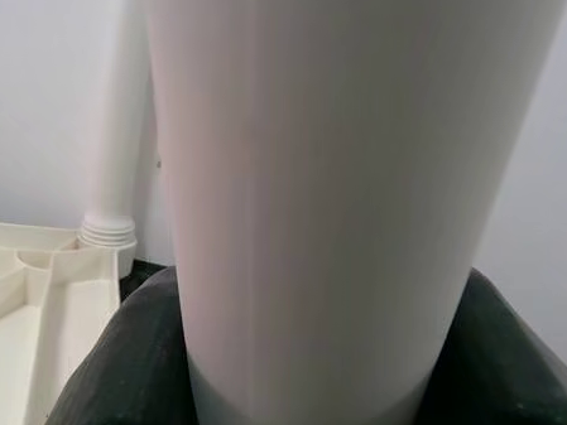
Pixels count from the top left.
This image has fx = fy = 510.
Operator: Compare the depth of the surface at (342,153) and the surface at (37,183). Which is farther?
Robot: the surface at (37,183)
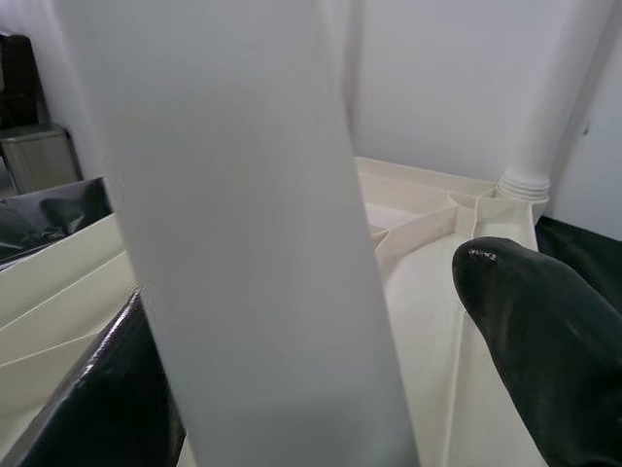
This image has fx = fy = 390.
Operator: Compare the depth of the surface at (416,284) and the surface at (576,282). Which is farther?
Robot: the surface at (416,284)
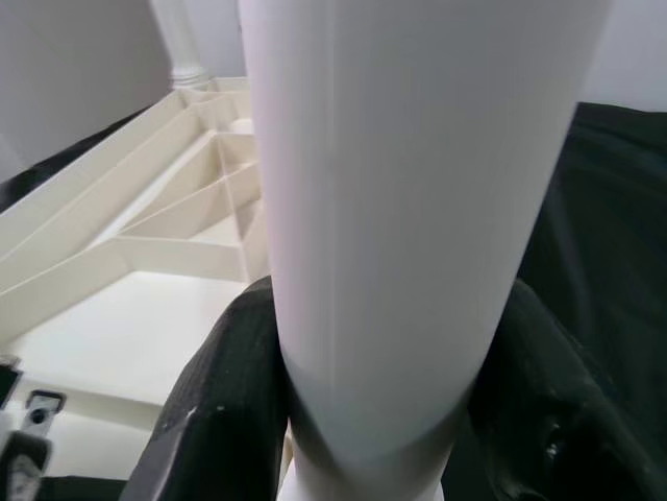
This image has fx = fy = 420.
Operator: Compare the depth of the surface at (112,285) and the surface at (331,452). Which is farther?
Robot: the surface at (112,285)
